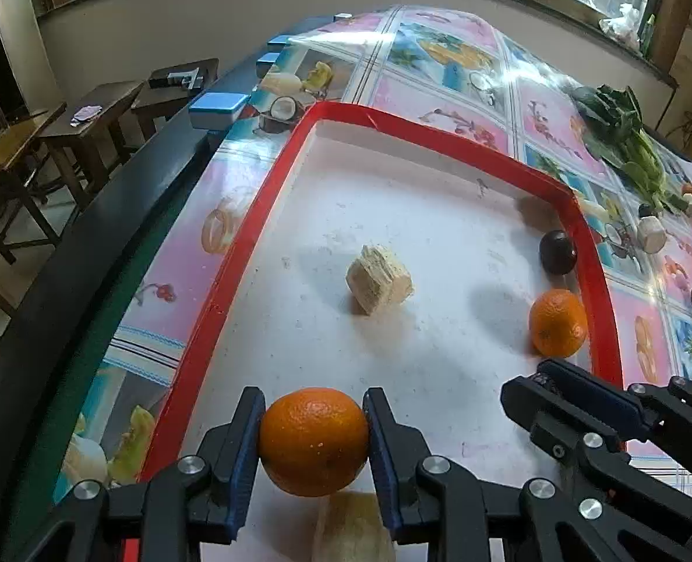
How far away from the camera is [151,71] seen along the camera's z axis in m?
1.107

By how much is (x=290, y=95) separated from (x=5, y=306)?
92.4cm

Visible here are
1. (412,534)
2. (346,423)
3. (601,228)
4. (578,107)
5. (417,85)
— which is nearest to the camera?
(412,534)

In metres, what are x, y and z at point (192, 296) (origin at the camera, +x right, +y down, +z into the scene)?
(-0.073, 0.007, 0.160)

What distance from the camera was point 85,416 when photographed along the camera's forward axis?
124 millimetres

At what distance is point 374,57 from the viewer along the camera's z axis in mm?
270

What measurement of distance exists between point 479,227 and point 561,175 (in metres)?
0.150

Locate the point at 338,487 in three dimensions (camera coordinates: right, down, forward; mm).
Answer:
(-1, 61, 93)

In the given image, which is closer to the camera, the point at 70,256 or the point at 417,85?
the point at 70,256

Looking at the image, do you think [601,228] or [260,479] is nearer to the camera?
[260,479]

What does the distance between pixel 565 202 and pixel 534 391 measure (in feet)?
0.550

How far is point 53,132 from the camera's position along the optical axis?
2.501ft

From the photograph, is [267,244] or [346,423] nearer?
[346,423]

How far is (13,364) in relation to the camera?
0.431 feet

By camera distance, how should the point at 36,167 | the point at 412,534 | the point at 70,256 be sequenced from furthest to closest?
the point at 36,167
the point at 70,256
the point at 412,534

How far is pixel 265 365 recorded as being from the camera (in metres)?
0.145

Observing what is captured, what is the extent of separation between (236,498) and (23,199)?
1238mm

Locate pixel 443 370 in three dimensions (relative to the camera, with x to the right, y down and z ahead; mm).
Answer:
(45, 40, 155)

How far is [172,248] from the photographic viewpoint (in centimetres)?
17.6

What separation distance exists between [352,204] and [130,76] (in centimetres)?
150.7

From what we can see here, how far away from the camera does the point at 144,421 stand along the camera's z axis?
0.417 feet

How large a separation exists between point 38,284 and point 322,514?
20.9cm

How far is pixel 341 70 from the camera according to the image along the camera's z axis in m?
0.257
